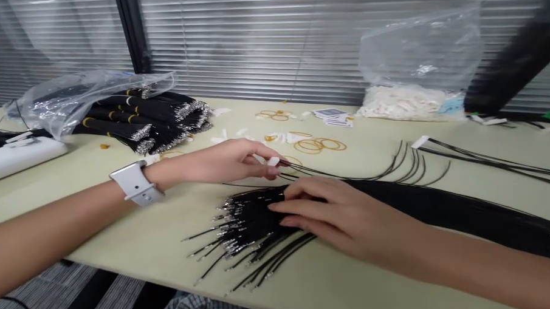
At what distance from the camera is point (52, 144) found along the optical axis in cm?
21.6

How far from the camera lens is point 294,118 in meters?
0.49

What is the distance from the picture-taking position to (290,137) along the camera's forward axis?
376 mm

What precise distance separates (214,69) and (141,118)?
40.0 cm

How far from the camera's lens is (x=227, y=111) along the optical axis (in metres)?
0.48

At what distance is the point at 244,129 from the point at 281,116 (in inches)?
5.64

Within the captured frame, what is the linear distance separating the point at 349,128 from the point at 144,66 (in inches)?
26.45

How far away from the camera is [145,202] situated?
155 millimetres

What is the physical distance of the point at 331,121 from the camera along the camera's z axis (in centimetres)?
50.0

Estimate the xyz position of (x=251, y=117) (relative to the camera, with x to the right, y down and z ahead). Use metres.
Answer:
(-0.055, -0.118, 0.458)

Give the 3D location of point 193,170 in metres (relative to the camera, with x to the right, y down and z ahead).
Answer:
(-0.074, 0.020, 0.169)

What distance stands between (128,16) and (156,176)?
2.249 ft

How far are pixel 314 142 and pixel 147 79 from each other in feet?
1.31

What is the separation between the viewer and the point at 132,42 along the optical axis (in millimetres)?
443

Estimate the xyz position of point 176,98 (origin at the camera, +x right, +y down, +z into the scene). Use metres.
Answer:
(-0.205, -0.154, 0.353)

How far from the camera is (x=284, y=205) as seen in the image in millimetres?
204

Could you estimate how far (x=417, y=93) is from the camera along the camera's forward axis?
51.6 centimetres
